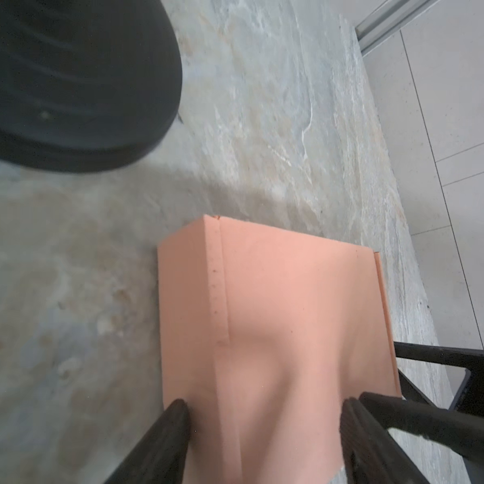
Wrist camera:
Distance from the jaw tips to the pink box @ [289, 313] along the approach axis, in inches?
The pink box @ [289, 313]: 1.3 in.
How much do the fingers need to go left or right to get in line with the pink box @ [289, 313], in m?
0.012 m right or so.
